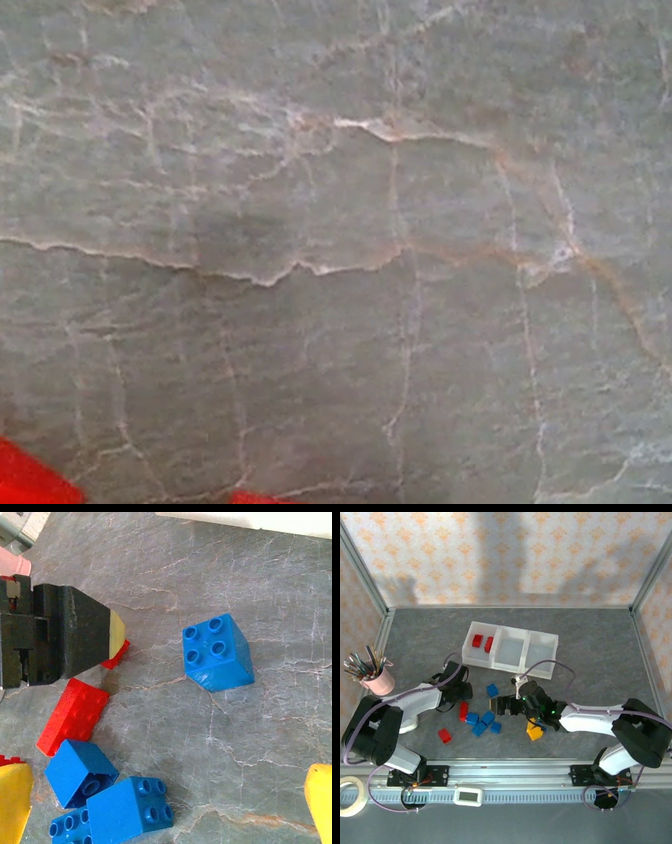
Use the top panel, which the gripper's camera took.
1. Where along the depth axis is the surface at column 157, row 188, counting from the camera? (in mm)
106
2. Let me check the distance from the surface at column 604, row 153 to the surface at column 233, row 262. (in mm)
60
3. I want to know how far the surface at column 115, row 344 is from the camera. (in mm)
104
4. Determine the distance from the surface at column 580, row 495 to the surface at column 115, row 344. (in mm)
74
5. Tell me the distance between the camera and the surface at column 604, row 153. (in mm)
119
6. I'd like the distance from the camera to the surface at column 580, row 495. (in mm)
116
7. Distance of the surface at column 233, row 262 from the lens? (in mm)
108
